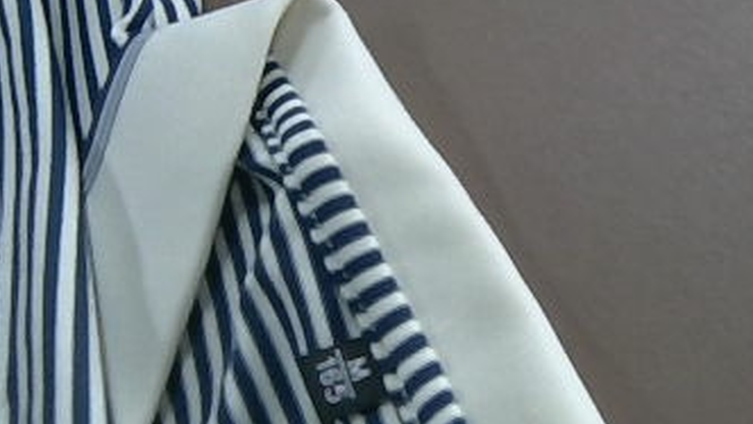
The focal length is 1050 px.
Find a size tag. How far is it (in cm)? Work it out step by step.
Position in the image: (345, 384)
Edges: (332, 345), (355, 414)
Size in the image = √((355 − 332)² + (414 − 345)²) = 73 px
Actual size ≈ 1.3 cm
Depth = focal length × actual size / size in the image = 1050 × 1.3 / 73 = 18.7 cm
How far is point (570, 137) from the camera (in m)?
0.220
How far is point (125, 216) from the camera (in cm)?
22.0
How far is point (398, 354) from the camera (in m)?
0.190
